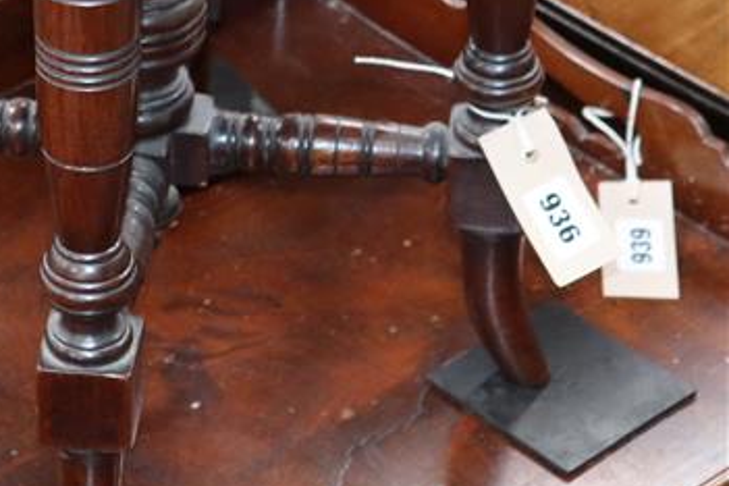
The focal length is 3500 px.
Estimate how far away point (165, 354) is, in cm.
165.7
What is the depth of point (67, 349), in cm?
142.1
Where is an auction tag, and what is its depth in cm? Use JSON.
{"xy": [549, 196], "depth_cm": 153.2}
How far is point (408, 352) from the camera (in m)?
1.656
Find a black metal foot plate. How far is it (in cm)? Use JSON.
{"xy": [572, 395], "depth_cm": 162.2}
